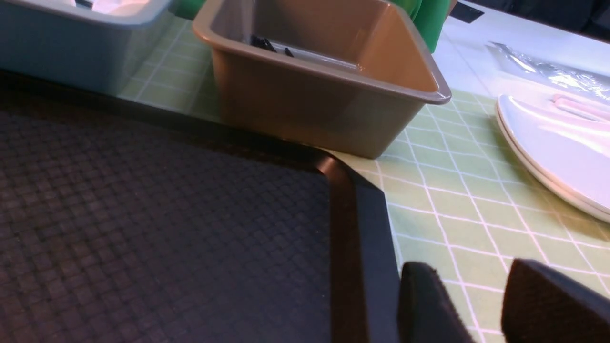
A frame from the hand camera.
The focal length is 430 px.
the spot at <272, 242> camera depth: 300 millimetres
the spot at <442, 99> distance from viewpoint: 362 millimetres
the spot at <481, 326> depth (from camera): 294 millimetres
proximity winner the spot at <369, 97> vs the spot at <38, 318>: the spot at <38, 318>
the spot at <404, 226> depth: 361 millimetres
